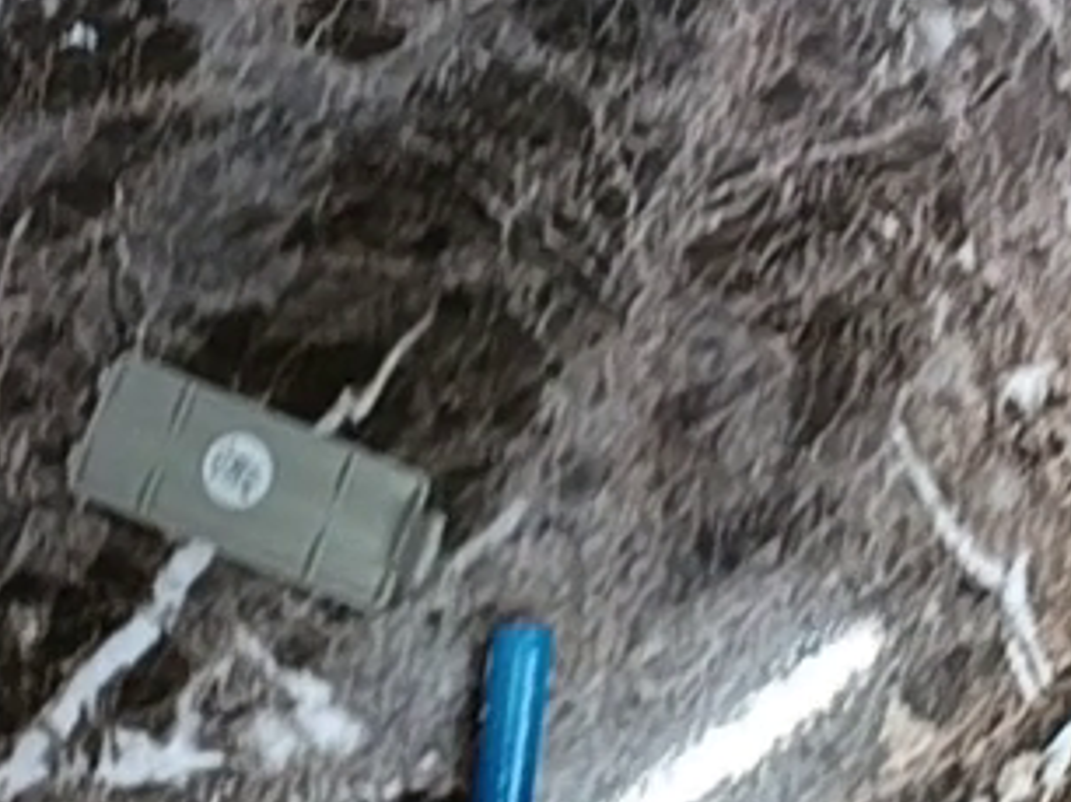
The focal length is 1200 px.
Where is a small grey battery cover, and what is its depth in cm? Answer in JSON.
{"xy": [190, 460], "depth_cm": 19.1}
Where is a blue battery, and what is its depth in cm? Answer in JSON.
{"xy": [516, 681], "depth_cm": 19.3}
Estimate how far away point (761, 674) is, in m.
0.214
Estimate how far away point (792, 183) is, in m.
0.228
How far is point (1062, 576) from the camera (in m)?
0.234
